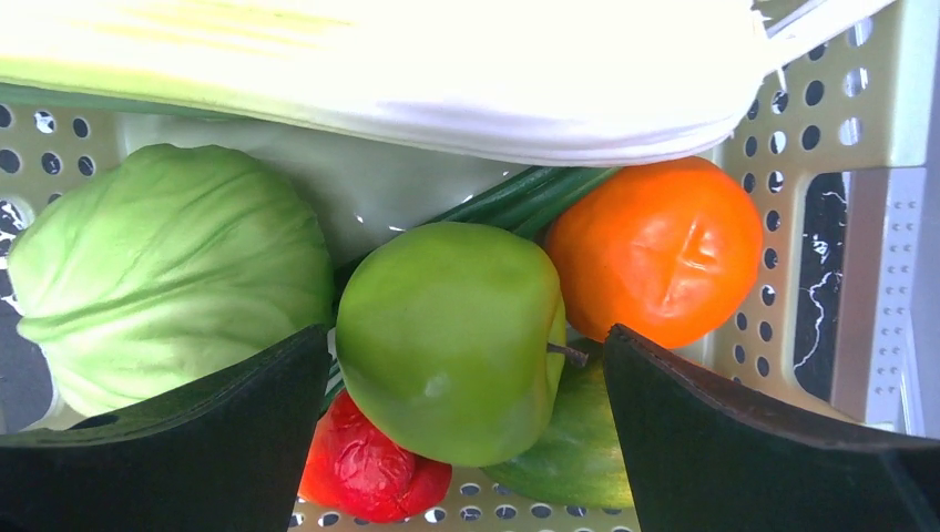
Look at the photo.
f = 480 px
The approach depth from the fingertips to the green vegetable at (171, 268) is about 7 millimeters.
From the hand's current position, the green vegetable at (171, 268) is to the left.
